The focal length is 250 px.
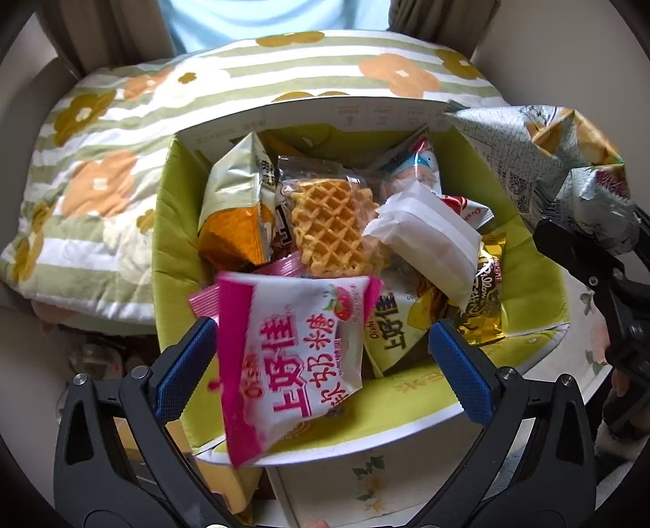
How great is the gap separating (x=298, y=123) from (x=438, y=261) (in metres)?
0.176

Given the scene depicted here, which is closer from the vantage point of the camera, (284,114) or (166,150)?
(284,114)

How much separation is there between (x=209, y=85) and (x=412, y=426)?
3.055 ft

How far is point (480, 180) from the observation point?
23.1cm

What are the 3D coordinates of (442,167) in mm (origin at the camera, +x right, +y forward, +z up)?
(145, 275, 103)

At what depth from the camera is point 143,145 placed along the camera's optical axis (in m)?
0.539

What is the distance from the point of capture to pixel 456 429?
204 mm

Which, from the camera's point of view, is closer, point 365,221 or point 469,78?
point 365,221

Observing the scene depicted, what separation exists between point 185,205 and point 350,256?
14.7cm

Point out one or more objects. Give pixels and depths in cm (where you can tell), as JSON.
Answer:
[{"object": "waffle packet", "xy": [331, 227], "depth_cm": 18.5}, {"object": "floral-cloth table", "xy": [358, 487]}, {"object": "green cardboard box", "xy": [176, 227], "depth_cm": 17.3}]

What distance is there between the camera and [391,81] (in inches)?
26.83

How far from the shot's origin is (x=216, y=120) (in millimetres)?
187

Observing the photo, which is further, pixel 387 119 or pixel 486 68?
pixel 486 68

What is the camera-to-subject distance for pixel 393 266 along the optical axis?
0.196m

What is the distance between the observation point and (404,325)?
0.196 metres

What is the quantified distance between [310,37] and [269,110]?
907 millimetres

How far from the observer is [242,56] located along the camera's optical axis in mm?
692

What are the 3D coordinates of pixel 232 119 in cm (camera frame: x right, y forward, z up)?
(-8.3, 19.3, 11.7)
